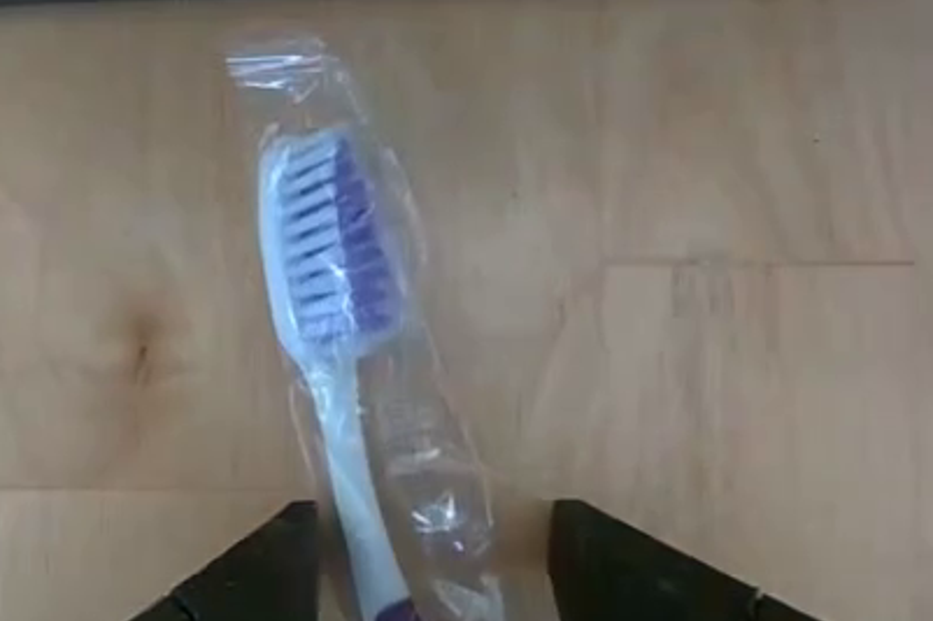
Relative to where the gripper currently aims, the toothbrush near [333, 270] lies 1 centimetre left and 4 centimetres up.
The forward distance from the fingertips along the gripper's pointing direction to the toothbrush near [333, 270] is 1 centimetre.
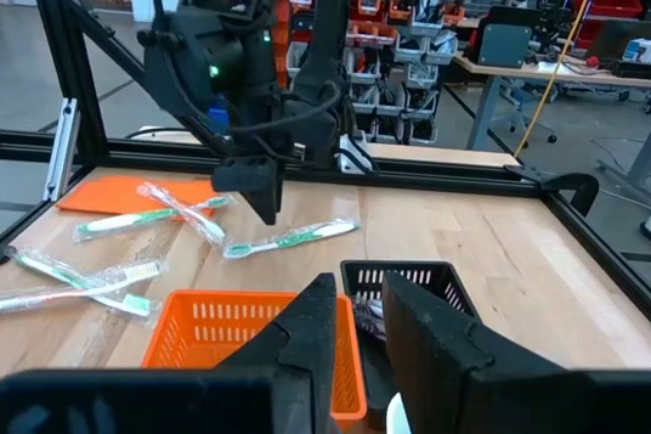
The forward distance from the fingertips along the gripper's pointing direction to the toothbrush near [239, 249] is 33 centimetres.
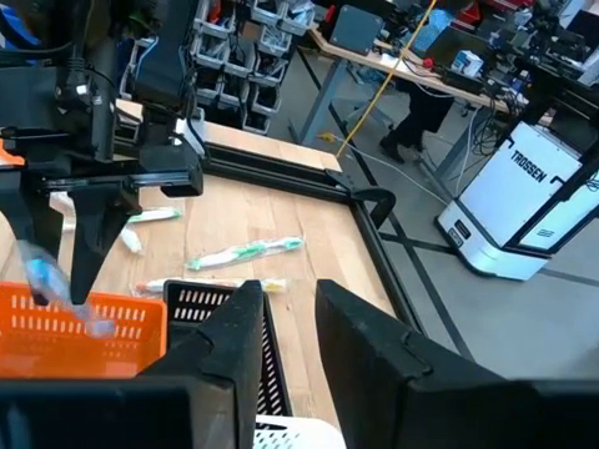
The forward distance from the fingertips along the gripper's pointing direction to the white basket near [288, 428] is 13 centimetres.
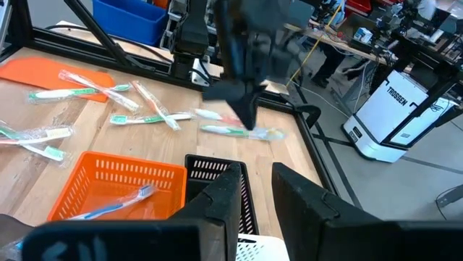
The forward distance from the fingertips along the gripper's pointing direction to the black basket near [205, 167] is 27 centimetres.
